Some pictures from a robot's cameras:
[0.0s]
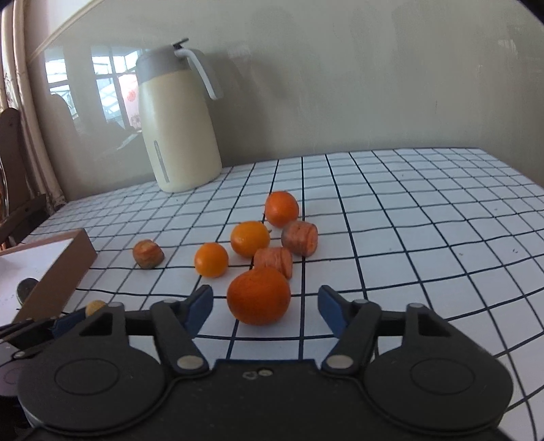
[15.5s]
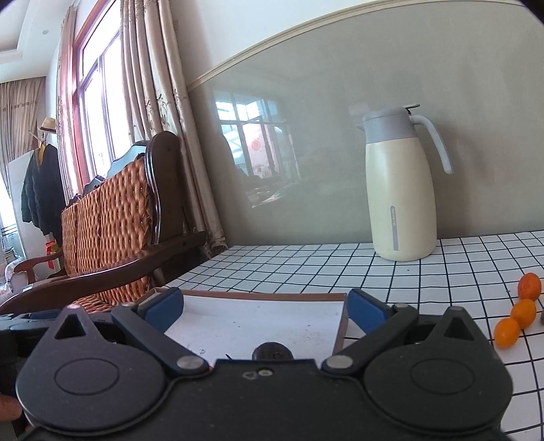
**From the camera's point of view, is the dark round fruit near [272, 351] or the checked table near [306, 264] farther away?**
The checked table

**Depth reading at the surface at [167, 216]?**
About 71.3 centimetres

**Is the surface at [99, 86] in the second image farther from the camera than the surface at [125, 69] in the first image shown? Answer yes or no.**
Yes

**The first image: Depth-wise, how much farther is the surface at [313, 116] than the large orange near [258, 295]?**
About 32.1 centimetres

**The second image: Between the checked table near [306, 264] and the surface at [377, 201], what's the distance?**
About 19.2 centimetres

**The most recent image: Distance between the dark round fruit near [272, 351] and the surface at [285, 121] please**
About 55.2 centimetres

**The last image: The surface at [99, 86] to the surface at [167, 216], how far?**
About 144.1 centimetres

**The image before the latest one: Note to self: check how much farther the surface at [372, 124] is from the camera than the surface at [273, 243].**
About 20.6 centimetres

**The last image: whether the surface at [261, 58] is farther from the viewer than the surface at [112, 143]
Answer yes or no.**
No

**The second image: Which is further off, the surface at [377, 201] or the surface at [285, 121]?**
The surface at [285, 121]

